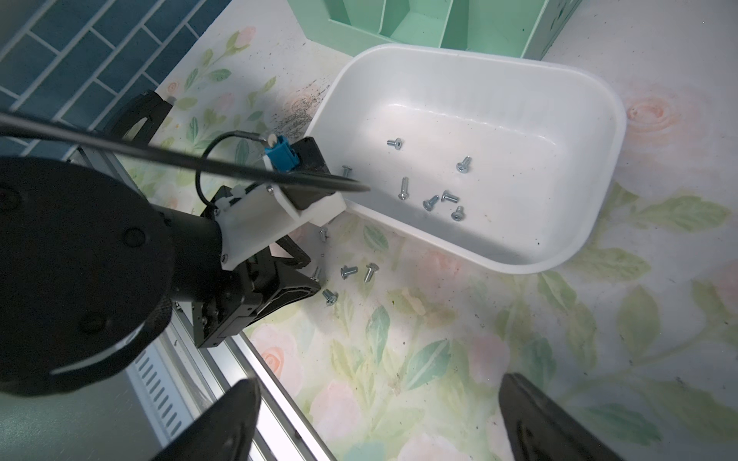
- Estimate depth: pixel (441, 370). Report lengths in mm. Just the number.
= 227
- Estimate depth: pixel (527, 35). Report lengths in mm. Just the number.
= 261
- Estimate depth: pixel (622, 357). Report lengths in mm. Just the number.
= 195
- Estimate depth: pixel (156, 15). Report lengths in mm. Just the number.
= 498
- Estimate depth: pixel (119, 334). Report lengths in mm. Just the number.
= 85
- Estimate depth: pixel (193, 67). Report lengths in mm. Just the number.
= 479
